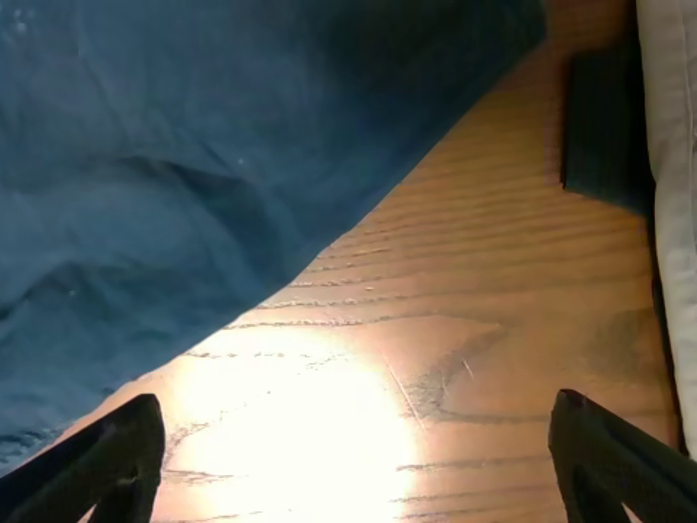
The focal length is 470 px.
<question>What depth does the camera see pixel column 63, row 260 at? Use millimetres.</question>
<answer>216 mm</answer>
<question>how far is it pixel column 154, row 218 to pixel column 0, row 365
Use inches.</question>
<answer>4.1 in</answer>
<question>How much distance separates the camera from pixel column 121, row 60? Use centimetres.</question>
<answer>20.3 cm</answer>
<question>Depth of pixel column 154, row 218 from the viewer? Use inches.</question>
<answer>8.4 in</answer>
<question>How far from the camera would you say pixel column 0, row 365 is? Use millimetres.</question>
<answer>224 mm</answer>
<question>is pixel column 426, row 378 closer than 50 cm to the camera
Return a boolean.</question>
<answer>True</answer>
